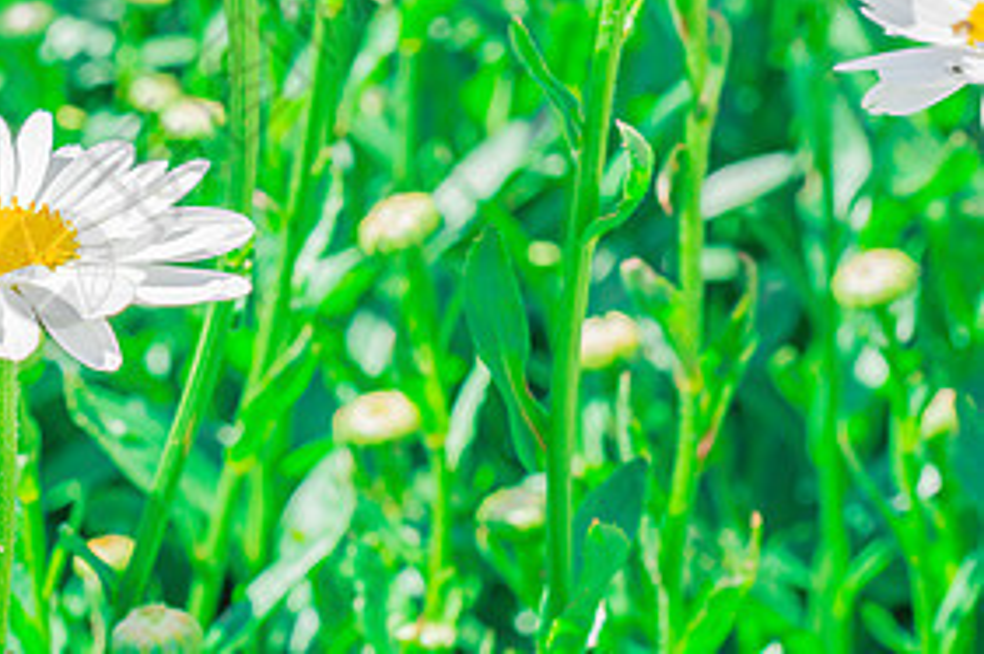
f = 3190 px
How far does the camera sit from the green leaf at (506, 340)?
=> 43.4 centimeters
distance camera the green plant stalk at (583, 253)
=> 42.4 centimeters
